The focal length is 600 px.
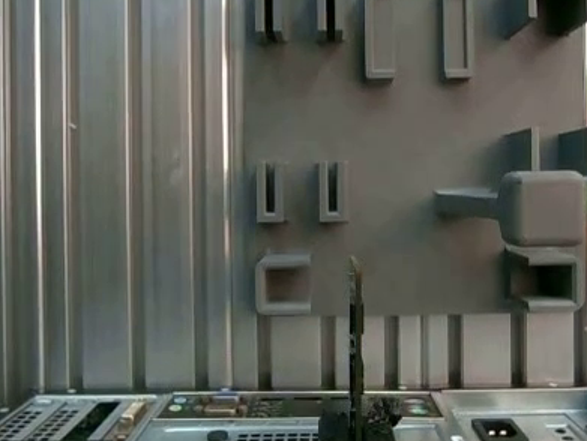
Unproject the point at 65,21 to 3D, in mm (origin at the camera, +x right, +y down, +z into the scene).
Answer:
(-143, -125, 370)

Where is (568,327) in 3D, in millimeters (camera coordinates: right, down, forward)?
(172, 67, 368)

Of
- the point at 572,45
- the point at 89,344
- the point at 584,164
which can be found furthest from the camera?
the point at 89,344

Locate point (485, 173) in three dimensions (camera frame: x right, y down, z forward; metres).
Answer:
(0.117, -0.029, 0.358)

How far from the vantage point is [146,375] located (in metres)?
0.379

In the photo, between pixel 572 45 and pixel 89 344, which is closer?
pixel 572 45

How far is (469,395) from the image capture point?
362mm

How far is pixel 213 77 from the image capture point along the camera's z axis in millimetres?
368

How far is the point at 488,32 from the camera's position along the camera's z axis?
1.159ft

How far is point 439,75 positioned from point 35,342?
0.986 ft

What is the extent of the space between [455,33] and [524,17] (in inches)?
1.60

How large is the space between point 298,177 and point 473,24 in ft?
0.465

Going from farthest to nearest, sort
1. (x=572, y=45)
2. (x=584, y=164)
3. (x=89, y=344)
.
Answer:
1. (x=89, y=344)
2. (x=572, y=45)
3. (x=584, y=164)

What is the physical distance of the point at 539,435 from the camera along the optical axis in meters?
0.327

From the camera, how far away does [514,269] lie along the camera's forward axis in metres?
0.351

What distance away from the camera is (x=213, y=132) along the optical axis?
369 millimetres

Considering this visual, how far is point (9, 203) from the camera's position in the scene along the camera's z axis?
0.377m

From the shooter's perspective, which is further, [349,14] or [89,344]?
[89,344]

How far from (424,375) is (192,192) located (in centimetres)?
18.4

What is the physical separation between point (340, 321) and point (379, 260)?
45 millimetres

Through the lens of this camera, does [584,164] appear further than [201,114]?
No

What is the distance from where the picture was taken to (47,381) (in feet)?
1.253

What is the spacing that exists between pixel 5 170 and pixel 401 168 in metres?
0.247
